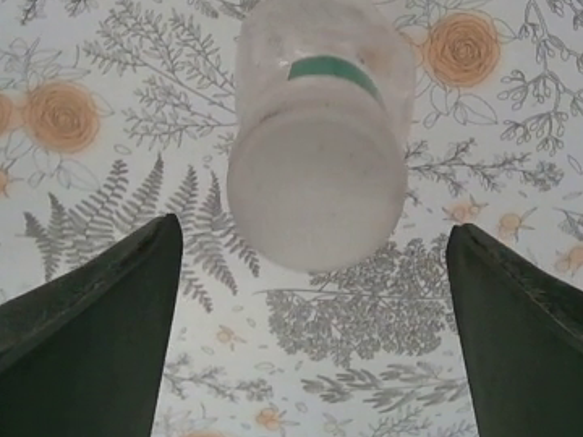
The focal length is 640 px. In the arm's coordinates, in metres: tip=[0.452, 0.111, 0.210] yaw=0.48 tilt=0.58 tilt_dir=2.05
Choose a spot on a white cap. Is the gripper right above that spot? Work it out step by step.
White cap: pixel (319, 172)
Where the gripper would land: (313, 231)
Gap right in the picture ≈ 0.001 m
Gap up in the picture ≈ 0.017 m
Picture right, in the arm's axes = (cos(yaw), sin(yaw)) = (cos(0.48), sin(0.48)) = (0.887, 0.462)
Picture up, in the arm's axes = (-sin(yaw), cos(yaw)) = (-0.462, 0.887)
Move = gap right * picture right + gap up * picture up = 0.001 * (0.887, 0.462) + 0.017 * (-0.462, 0.887) = (-0.007, 0.016) m
Goal = tip + move = (0.452, 0.111) + (-0.007, 0.016) = (0.445, 0.127) m
Length of the move = sqrt((-0.007)^2 + 0.016^2) = 0.017 m
Lined up (within 0.02 m)? 0.017 < 0.02, so yes
